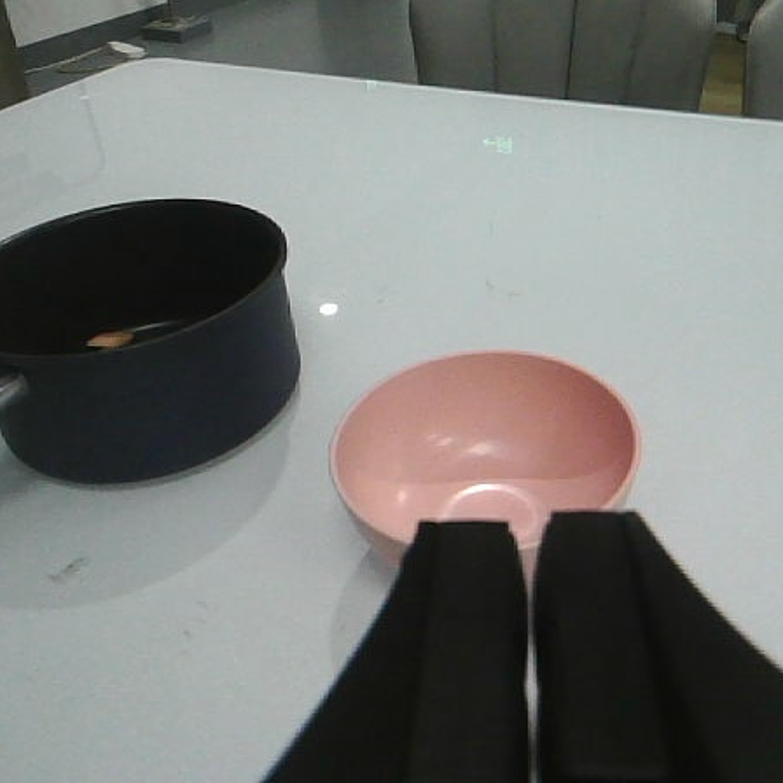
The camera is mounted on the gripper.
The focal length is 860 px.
I want to know the distance between the gripper fingertips and the pot at (103, 390). (Unit: mm) Tell me briefly.
About 339 mm from the pot at (103, 390).

